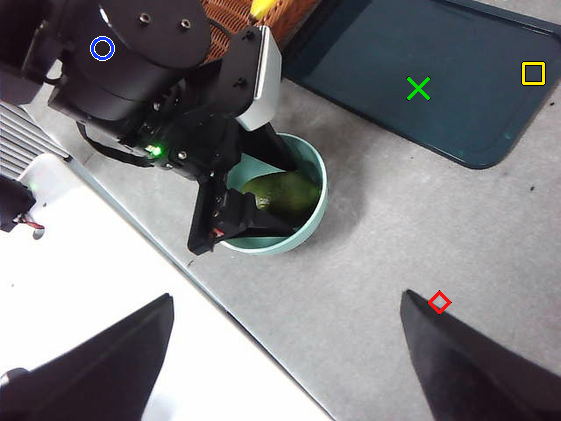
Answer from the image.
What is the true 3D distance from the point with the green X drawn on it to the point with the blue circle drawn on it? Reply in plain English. Roughly 12.1 inches.
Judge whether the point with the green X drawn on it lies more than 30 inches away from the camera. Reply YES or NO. NO
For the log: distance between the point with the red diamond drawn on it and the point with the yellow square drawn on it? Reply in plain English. About 9.0 inches, straight-line.
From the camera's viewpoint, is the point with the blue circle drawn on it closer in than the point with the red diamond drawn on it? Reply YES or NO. YES
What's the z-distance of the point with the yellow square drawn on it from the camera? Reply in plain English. I'd estimate 14.4 inches.
